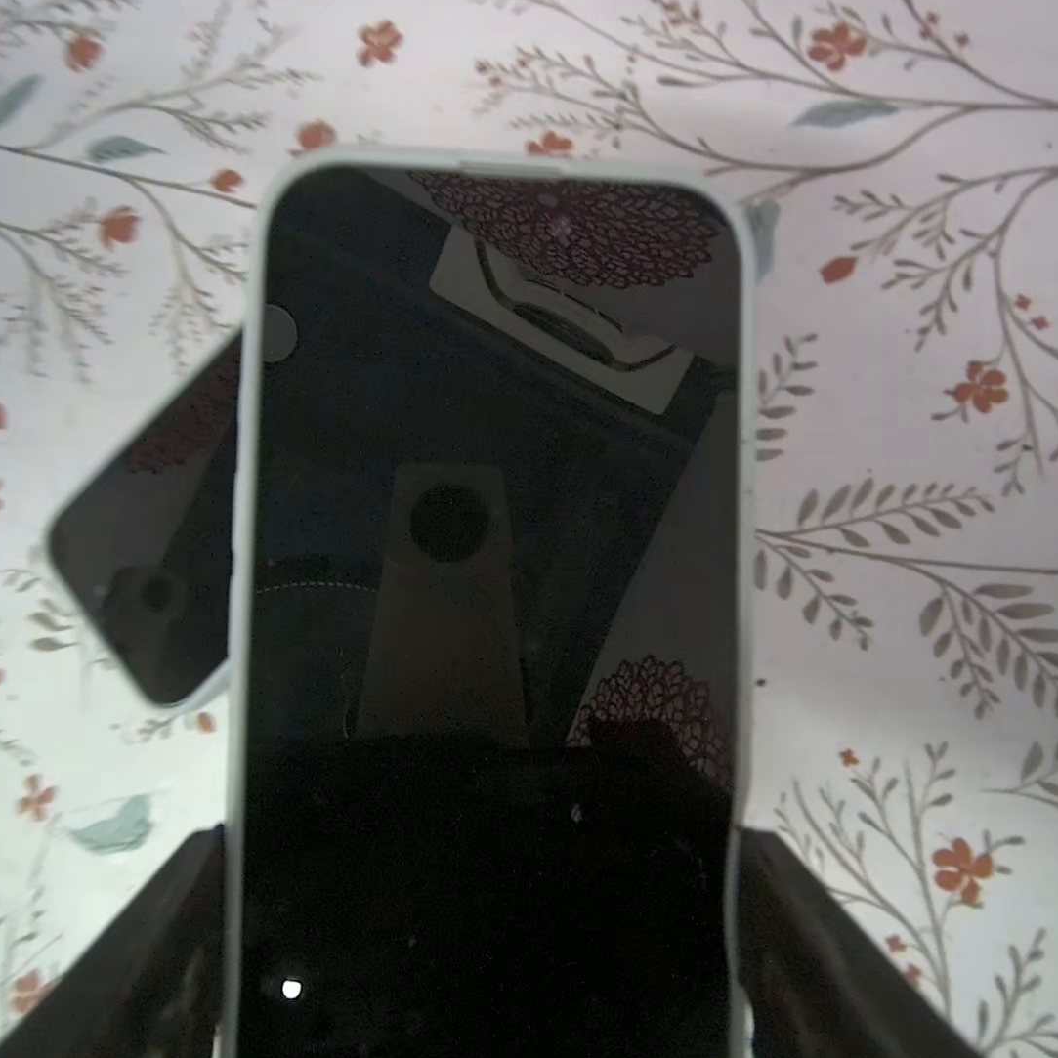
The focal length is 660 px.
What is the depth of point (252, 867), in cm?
8.7
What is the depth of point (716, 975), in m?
0.091
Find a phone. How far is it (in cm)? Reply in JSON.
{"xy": [494, 450], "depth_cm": 9.6}
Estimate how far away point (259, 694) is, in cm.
8.9
